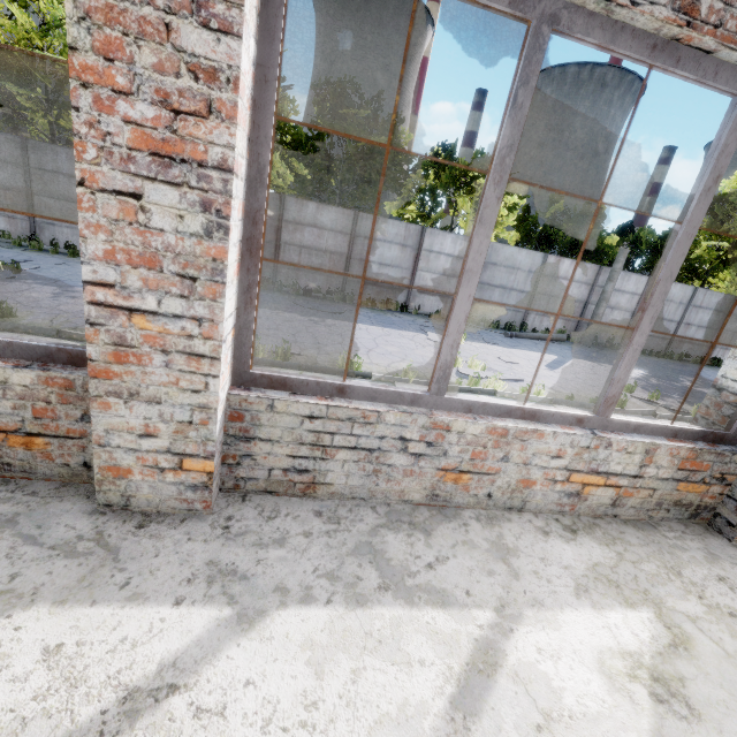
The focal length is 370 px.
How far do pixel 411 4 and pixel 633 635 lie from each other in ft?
305

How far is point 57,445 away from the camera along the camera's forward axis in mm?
2084

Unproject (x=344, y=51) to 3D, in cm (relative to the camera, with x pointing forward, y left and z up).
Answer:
(6831, 438, 5881)

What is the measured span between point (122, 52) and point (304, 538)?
92.6 inches

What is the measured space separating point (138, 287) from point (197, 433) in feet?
2.56

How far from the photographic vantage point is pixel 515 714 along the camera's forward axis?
150 cm

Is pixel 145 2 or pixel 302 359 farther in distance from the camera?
pixel 302 359

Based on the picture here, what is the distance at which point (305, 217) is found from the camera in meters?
15.3

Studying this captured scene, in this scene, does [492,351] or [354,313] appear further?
[354,313]

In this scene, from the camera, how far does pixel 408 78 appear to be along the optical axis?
7325cm

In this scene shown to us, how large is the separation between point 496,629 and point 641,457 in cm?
176

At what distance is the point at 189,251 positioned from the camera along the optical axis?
164 centimetres

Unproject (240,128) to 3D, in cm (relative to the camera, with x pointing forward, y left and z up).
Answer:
(156, 54, 101)

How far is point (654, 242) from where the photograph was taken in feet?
69.4

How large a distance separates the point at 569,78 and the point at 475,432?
10503cm

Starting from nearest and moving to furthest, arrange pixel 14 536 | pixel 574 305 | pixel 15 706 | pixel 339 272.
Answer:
pixel 15 706, pixel 14 536, pixel 339 272, pixel 574 305

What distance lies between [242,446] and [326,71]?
89.4 m

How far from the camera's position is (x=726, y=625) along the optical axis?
214 centimetres

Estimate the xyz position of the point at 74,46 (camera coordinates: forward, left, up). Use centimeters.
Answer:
(134, 107, 117)

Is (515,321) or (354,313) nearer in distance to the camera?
(354,313)

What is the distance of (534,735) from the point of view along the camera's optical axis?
145 cm

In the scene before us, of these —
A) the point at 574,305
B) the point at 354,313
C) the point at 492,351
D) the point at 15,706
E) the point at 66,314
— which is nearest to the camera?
the point at 15,706

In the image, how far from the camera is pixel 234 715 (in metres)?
1.33
